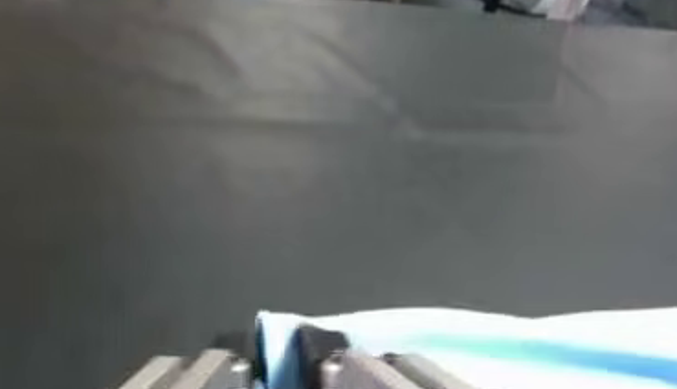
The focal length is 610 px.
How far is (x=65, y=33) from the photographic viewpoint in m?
0.38

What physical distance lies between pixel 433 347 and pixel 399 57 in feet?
0.81

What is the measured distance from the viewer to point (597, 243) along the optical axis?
0.33m

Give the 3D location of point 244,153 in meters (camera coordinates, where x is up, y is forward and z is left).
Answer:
(0.022, 0.321, 0.051)

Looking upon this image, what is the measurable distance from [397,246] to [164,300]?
11.3 centimetres

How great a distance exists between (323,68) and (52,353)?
0.27 metres

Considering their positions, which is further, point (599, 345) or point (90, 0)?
point (90, 0)

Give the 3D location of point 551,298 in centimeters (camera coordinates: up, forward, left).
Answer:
(-4.7, 28.8, -9.5)

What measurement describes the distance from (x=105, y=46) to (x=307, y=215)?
19.0 centimetres

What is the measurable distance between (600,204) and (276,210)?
0.607 ft

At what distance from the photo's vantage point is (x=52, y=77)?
1.099 ft

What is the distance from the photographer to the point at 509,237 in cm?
31.5

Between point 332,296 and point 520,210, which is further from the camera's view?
point 520,210

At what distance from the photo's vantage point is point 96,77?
1.131ft

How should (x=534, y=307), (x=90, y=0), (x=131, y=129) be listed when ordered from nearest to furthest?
(x=534, y=307)
(x=131, y=129)
(x=90, y=0)

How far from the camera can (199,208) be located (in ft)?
0.92

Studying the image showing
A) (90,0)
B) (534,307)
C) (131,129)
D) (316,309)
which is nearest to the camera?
(316,309)

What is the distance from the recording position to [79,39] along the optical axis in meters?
0.38

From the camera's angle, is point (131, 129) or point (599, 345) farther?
point (131, 129)

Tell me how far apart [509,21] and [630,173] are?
207 millimetres

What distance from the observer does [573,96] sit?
45.0 centimetres

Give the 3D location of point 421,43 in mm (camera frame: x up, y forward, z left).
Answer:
(115, 470, -61)

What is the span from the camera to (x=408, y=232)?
0.988ft
